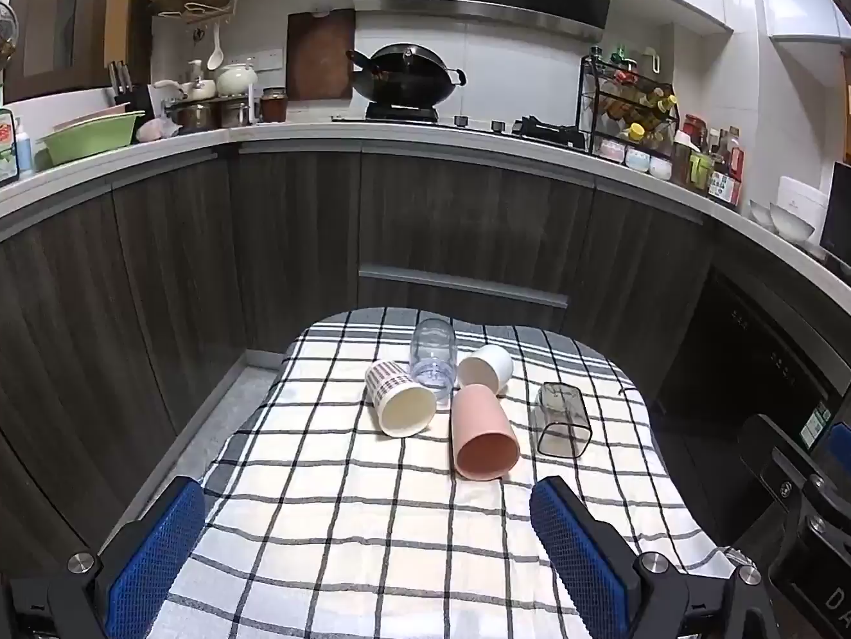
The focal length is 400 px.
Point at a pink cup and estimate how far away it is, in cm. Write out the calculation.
Position in the image: (484, 440)
Opposite edges: (452, 436), (511, 427)
Size in the image = √((511 − 452)² + (436 − 427)²) = 60 px
Actual size ≈ 6.5 cm
Distance = focal length × actual size / size in the image = 400 × 6.5 / 60 = 43.3 cm
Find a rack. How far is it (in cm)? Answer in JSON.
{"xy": [609, 101], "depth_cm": 92.5}
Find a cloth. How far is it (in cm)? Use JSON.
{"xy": [359, 600], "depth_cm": 30.8}
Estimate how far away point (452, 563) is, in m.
0.34
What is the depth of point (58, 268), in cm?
50.0
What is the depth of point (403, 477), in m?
0.43
